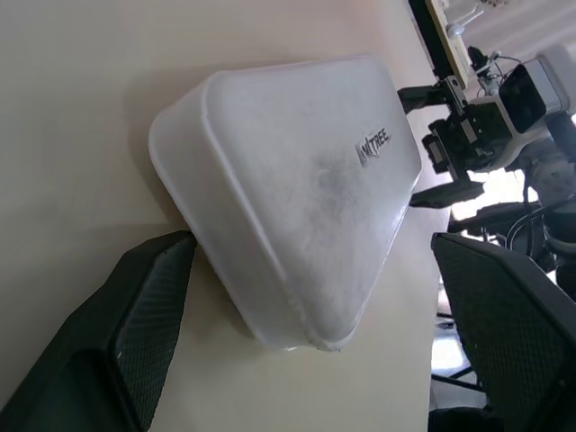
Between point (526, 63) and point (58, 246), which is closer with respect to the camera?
point (58, 246)

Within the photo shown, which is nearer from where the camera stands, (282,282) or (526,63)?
(282,282)

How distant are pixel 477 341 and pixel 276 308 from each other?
4.7cm

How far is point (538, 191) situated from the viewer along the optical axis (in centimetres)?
37.2

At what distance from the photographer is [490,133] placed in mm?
269

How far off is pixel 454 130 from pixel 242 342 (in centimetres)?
25.8

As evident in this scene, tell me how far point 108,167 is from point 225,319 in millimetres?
54

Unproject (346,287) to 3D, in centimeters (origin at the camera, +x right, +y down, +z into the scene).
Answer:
(1.7, 2.0, 10.2)

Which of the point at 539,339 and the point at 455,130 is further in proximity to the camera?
the point at 455,130

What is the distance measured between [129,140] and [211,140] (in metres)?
0.033

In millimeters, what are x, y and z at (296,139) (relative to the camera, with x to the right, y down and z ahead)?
(2, -24, 107)

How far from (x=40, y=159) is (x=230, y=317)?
0.065 meters

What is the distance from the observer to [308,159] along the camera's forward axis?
0.356 ft

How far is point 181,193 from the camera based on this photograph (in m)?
0.090

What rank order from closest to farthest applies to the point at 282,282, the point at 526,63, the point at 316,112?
the point at 282,282 < the point at 316,112 < the point at 526,63

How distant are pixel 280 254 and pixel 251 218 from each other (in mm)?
11

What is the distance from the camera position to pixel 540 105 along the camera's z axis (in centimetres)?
22.9

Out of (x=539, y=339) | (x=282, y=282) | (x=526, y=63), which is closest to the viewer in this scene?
(x=539, y=339)

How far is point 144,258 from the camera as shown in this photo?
0.239 feet

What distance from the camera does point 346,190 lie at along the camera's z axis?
0.410 ft

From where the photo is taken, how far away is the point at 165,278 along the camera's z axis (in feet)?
0.245

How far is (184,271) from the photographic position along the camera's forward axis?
0.084 meters

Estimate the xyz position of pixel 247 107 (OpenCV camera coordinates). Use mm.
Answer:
(-10, -28, 91)
